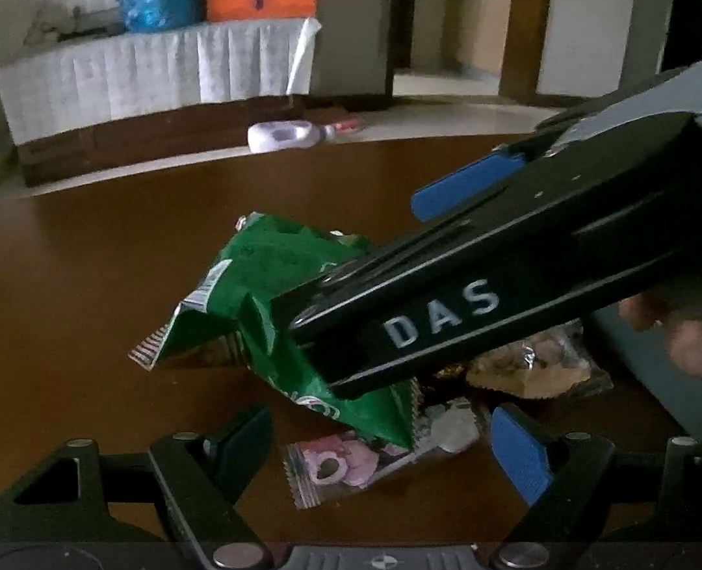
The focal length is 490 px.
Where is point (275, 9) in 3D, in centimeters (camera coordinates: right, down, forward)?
(-28.0, -97.1, 148.9)

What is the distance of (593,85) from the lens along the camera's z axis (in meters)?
2.63

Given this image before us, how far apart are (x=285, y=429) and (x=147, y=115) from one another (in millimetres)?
1665

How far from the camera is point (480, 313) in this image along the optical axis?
0.09m

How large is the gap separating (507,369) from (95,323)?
0.23 metres

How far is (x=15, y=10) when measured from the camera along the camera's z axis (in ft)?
4.57

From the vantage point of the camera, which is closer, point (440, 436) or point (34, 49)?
point (440, 436)

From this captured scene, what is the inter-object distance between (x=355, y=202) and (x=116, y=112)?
59.18 inches

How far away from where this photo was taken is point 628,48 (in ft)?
8.37

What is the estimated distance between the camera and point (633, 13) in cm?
239.7

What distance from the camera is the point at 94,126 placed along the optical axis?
149.9cm

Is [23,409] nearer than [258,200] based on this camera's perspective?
Yes

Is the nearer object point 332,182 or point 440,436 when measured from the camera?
point 440,436

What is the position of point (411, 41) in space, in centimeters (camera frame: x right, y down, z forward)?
(42.4, -179.9, 322.2)

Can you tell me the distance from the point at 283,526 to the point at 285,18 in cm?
171.6

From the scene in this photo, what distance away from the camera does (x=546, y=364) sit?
0.708ft

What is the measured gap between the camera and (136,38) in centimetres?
136.5

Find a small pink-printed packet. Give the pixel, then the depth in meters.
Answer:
[337,465], 0.192 meters
